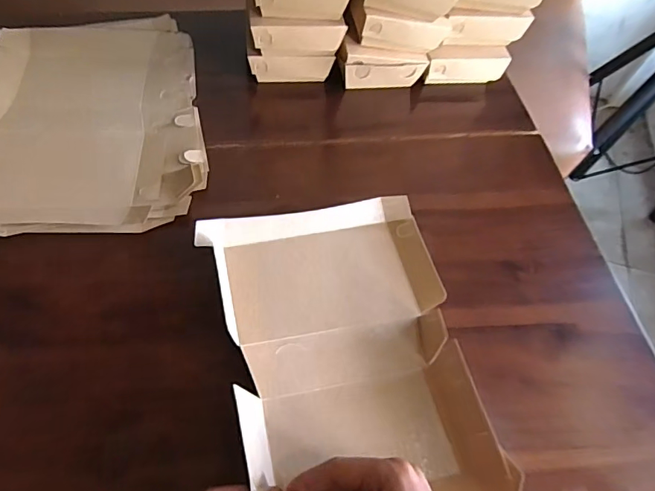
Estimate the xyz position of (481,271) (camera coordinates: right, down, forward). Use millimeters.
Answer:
(161, 26, 529)

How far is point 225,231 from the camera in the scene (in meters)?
0.494

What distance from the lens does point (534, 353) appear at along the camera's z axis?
497mm

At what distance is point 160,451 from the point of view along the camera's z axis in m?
0.401

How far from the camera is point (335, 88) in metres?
0.649

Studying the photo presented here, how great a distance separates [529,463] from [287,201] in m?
0.351

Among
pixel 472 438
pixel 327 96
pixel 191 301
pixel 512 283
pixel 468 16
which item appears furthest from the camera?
pixel 327 96

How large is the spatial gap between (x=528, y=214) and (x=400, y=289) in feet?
0.654

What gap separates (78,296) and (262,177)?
23.8cm

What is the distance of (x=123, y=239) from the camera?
48.7 cm

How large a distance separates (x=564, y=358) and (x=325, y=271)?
9.77 inches

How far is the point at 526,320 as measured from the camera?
510 mm

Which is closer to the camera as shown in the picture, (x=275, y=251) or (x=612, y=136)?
(x=275, y=251)

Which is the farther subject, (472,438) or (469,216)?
(469,216)

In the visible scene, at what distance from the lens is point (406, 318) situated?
0.486m

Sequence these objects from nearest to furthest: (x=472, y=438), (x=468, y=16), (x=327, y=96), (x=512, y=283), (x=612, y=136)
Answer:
(x=472, y=438) < (x=512, y=283) < (x=468, y=16) < (x=327, y=96) < (x=612, y=136)

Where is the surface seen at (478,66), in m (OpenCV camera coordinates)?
(0.196, -0.238, 0.641)

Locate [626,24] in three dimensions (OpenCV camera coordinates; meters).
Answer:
(0.922, -0.691, 1.543)

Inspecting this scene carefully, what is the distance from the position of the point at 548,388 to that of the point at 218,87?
53.2 cm

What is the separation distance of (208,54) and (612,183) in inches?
54.93

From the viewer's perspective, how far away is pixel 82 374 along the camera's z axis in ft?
1.382

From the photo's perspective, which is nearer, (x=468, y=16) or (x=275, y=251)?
(x=275, y=251)

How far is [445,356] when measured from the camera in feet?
1.465
